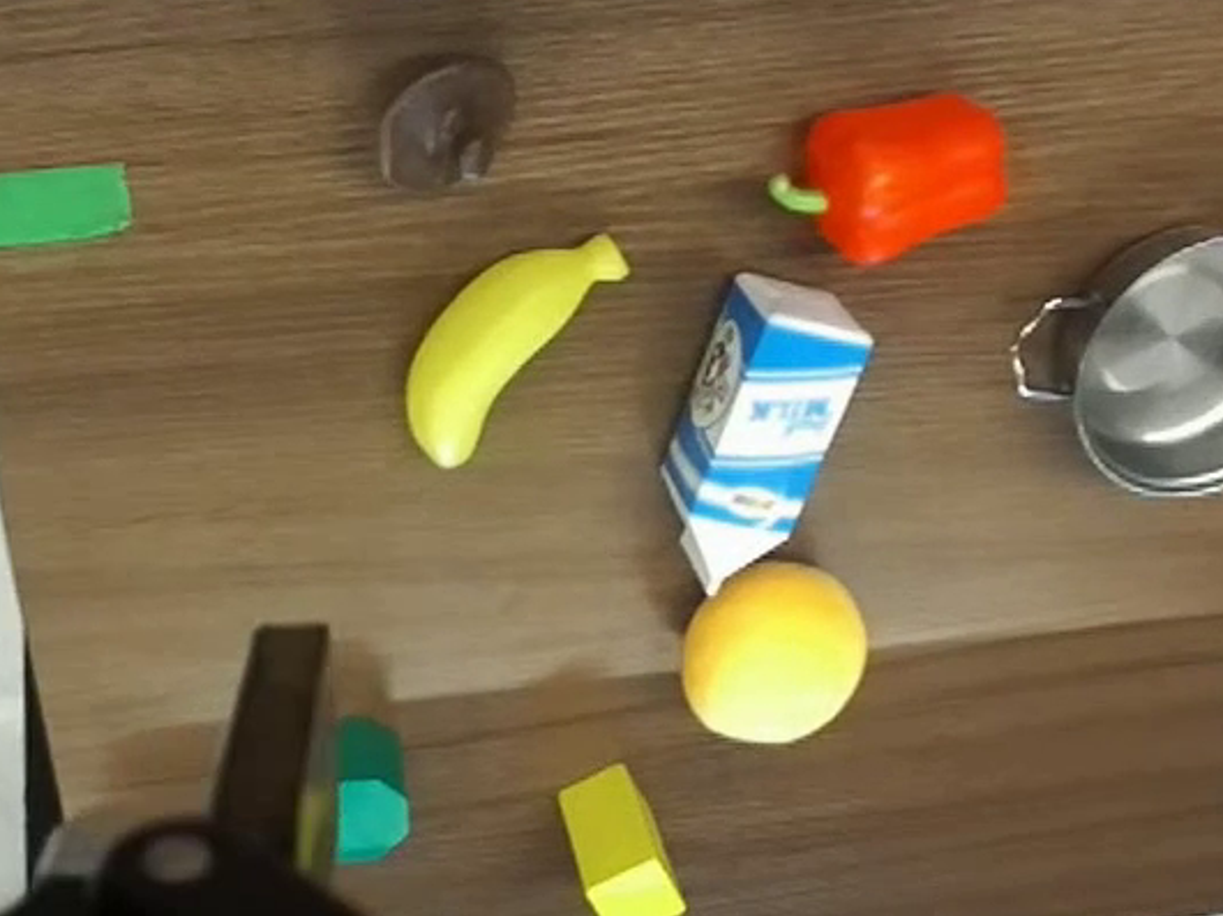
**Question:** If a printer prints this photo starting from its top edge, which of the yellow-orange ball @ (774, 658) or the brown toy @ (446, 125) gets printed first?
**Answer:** the brown toy

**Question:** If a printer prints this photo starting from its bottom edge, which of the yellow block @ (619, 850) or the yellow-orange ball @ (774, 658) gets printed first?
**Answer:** the yellow block

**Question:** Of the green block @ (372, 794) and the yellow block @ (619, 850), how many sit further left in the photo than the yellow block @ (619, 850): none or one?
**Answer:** one

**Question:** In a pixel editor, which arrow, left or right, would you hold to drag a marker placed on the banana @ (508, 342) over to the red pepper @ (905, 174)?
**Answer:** right

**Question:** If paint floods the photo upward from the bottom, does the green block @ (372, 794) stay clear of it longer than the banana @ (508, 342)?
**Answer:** no

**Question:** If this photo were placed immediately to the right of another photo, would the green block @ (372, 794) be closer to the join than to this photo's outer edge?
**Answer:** yes

